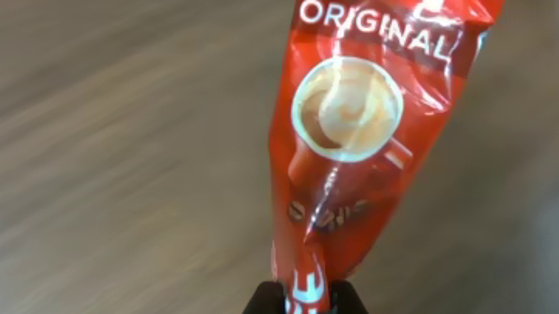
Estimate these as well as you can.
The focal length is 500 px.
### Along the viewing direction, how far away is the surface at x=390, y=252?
It's roughly 20.1 cm from the lens.

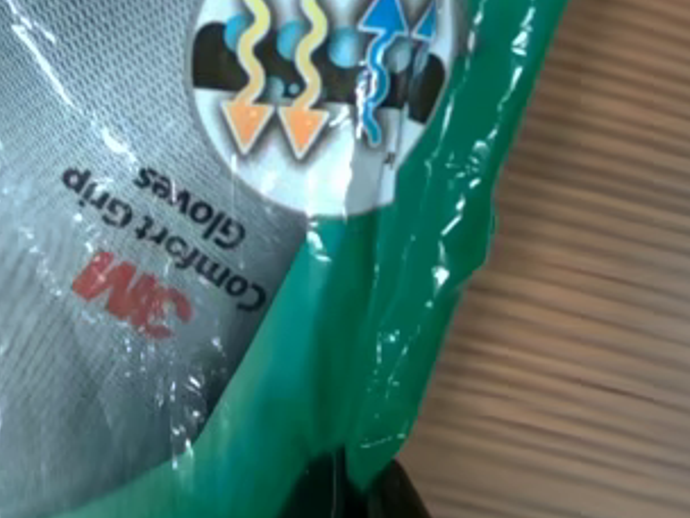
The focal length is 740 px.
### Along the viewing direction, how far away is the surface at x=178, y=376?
It's roughly 9.1 cm from the lens.

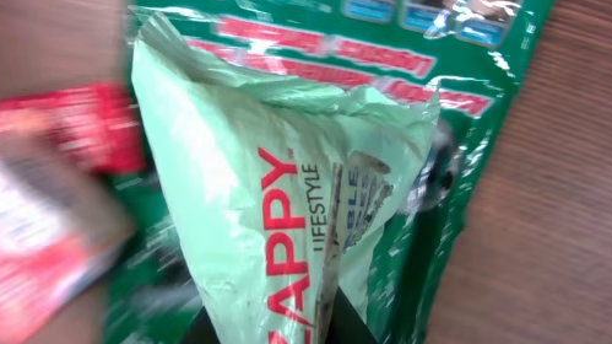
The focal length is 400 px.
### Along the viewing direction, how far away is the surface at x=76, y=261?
It's roughly 13.3 cm from the lens.

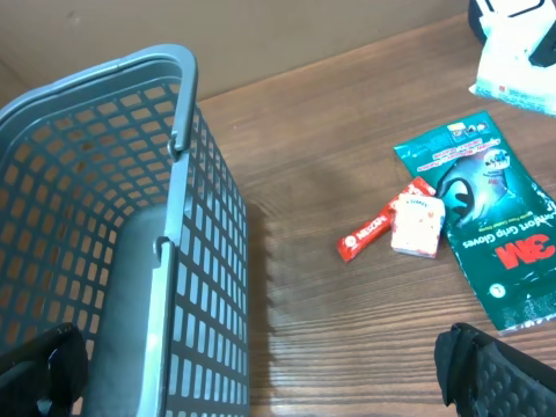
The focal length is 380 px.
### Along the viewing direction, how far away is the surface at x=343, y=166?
It's roughly 60.0 cm from the lens.

